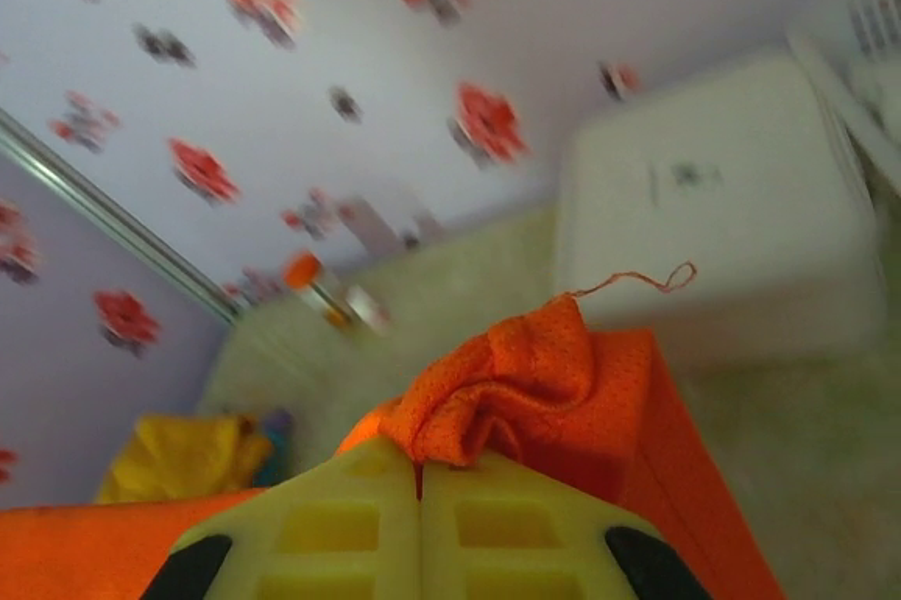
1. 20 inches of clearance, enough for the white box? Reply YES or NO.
YES.
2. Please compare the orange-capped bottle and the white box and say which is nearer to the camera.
The white box.
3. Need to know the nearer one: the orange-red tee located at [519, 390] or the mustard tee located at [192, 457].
The orange-red tee.
